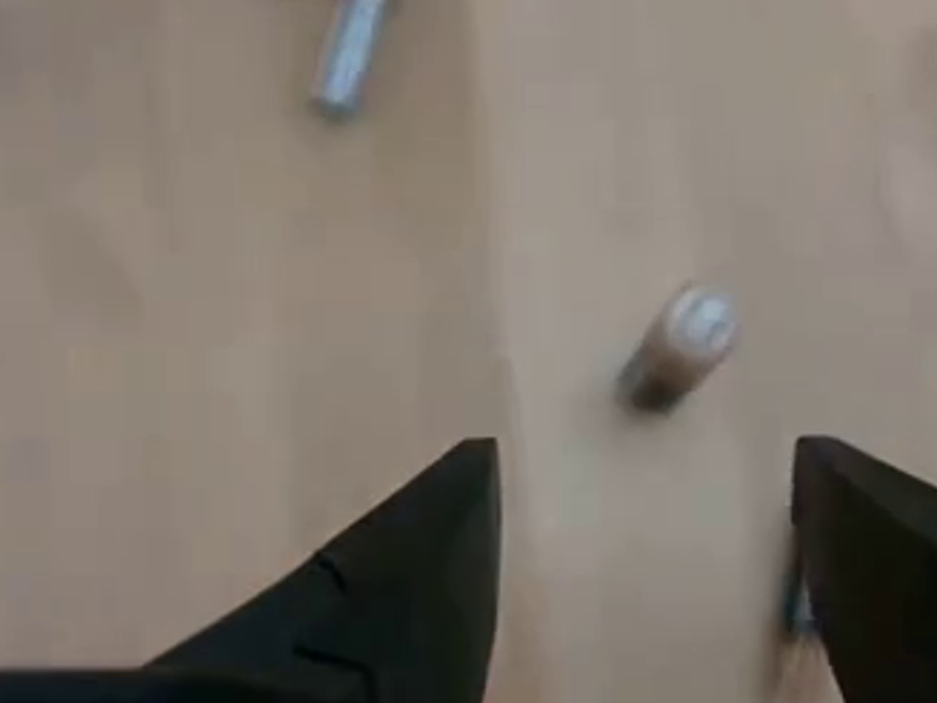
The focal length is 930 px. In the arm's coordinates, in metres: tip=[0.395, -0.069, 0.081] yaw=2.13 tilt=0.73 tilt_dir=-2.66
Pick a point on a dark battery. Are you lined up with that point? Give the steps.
Dark battery: at (681, 347)
Where the gripper would land if it went straight down: (582, 559)
Error right in the image ≈ 0.013 m
Error up in the image ≈ 0.031 m
Image right, in the arm's axes = (cos(yaw), sin(yaw)) = (cos(2.13), sin(2.13)) = (-0.531, 0.848)
Image up, in the arm's axes = (-sin(yaw), cos(yaw)) = (-0.848, -0.531)
Move = error right × image right + error up × image up = 0.013 × (-0.531, 0.848) + 0.031 × (-0.848, -0.531) = (-0.033, -0.005) m
New position = tip + move = (0.395, -0.069) + (-0.033, -0.005) = (0.362, -0.074) m
Length of the move = √((-0.033)² + (-0.005)²) = 0.033 m
Lined up (within 0.02 m)? 0.033 ≥ 0.02, so no
